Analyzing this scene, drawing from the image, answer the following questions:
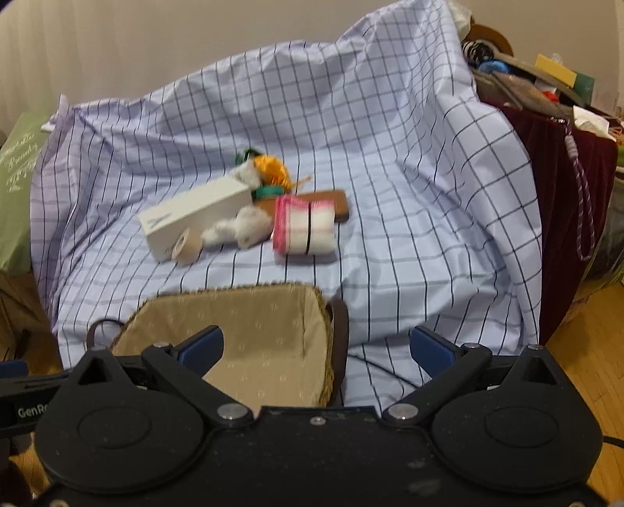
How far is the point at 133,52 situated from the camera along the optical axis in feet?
1.583

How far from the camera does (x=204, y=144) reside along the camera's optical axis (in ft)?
1.938

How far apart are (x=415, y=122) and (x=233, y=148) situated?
397 millimetres

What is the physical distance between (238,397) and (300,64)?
62.5 cm

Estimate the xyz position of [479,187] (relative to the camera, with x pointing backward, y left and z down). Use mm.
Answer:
(-303, -189, -83)

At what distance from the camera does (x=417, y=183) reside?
493mm

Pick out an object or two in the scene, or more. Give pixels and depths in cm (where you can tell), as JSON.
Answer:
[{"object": "woven basket", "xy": [230, 312], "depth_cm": 34.3}, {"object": "white fluffy toy", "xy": [242, 228], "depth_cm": 38.0}, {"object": "tape roll", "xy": [188, 246], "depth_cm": 37.7}, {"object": "white box", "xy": [195, 217], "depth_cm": 41.5}, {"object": "brown case", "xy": [333, 196]}, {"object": "pink-edged rolled towel", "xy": [304, 226], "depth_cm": 35.0}]

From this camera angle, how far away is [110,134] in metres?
0.530

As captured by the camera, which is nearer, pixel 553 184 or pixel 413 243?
pixel 553 184

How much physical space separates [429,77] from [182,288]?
0.535 metres

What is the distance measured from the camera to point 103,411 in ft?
0.145

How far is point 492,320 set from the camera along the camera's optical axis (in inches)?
13.67

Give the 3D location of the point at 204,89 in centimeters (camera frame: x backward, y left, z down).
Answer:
(-54.2, 26.1, -37.9)

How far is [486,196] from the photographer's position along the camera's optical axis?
29.8 centimetres

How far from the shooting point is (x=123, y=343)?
0.898 ft

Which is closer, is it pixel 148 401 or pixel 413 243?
pixel 148 401

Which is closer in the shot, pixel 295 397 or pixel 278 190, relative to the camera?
pixel 295 397

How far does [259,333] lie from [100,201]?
517 mm
